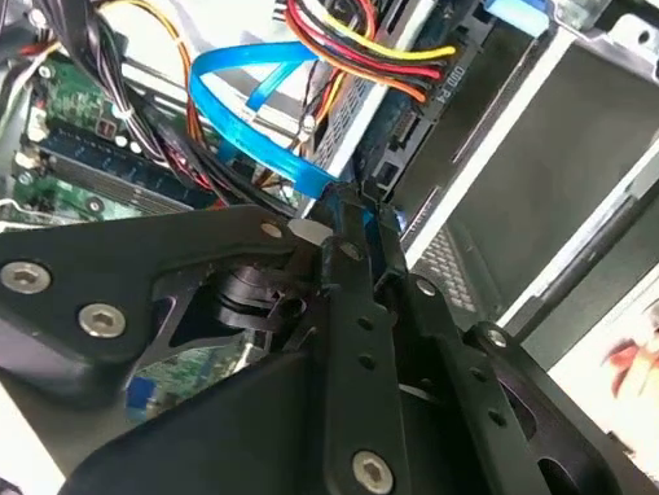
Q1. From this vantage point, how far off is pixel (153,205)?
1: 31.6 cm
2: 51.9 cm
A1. 1

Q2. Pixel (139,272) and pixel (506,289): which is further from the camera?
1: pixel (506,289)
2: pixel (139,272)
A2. 1

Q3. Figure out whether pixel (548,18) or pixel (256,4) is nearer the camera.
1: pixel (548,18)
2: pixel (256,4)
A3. 1

